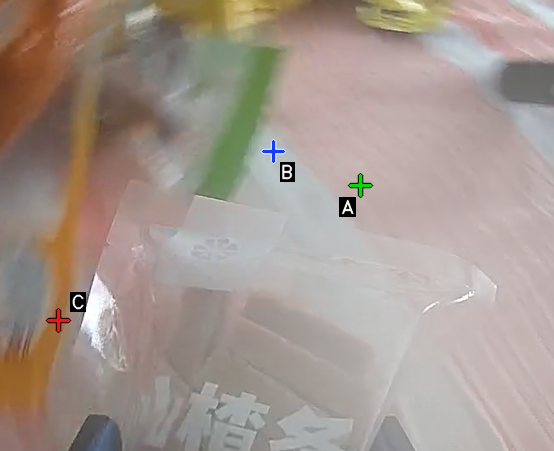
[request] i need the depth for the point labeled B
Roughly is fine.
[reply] 17 centimeters
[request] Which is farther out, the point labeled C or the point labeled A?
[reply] the point labeled A
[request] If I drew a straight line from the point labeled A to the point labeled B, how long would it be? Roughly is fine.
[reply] 3 centimeters
